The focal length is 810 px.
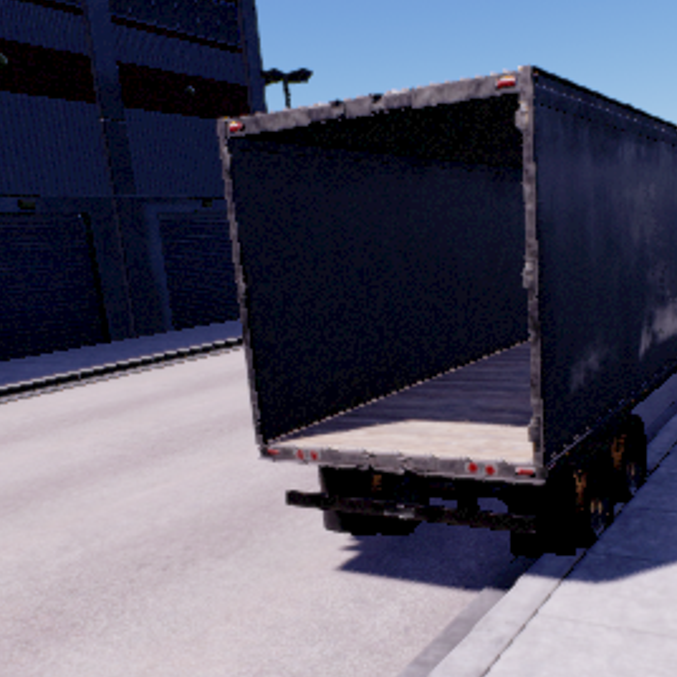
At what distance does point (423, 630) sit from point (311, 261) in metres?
3.66

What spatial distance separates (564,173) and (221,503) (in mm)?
6038

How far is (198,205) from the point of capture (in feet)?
110

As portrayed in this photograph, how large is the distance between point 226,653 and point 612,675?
298 centimetres

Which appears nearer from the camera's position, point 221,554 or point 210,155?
point 221,554

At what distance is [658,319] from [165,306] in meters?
25.0

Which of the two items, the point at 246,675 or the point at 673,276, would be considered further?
the point at 673,276

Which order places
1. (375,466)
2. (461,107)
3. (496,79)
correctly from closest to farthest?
1. (496,79)
2. (461,107)
3. (375,466)

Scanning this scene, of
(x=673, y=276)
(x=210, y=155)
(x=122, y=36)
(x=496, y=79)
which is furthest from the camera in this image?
(x=210, y=155)

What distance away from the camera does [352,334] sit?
857 cm

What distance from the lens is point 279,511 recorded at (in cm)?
952

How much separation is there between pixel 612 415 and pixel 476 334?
13.2ft

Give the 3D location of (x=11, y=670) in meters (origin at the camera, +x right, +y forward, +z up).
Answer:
(-2.51, 6.26, -2.59)

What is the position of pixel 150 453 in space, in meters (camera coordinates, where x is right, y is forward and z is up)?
(-2.94, 13.14, -1.89)

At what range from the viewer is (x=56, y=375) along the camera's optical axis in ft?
70.5

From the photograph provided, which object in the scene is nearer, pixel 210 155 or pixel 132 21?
pixel 132 21

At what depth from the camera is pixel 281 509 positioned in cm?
961

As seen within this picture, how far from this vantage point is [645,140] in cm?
810

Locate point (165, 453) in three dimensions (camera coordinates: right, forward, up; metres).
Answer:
(-2.68, 13.04, -1.88)

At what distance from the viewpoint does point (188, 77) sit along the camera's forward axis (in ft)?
109

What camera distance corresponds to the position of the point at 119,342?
2906cm

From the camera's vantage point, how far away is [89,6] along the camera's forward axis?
29259mm

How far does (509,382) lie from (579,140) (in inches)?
138
